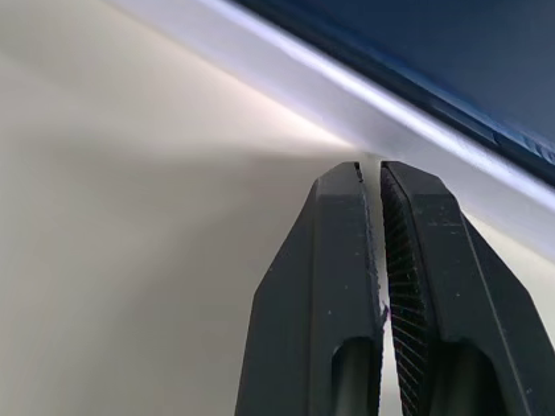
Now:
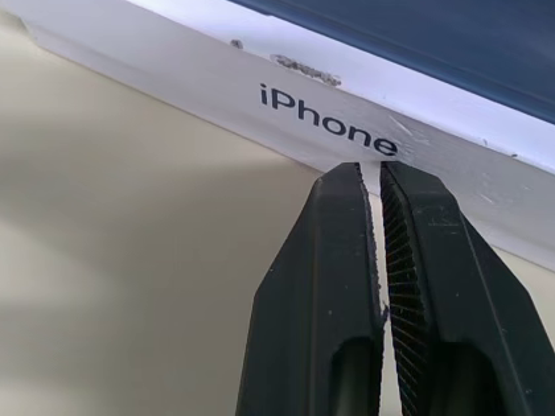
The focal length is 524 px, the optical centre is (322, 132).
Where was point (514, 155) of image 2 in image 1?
moved
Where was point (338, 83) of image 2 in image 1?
moved
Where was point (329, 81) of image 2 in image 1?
moved
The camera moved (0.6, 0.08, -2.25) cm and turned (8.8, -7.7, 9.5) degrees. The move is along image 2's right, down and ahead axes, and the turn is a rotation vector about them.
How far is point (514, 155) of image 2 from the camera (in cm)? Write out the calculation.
In image 1: it moved, so can't triangulate
Depth by eye ≈ 8.4 cm
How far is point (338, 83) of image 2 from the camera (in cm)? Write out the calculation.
In image 1: it moved, so can't triangulate
Depth by eye ≈ 8.7 cm
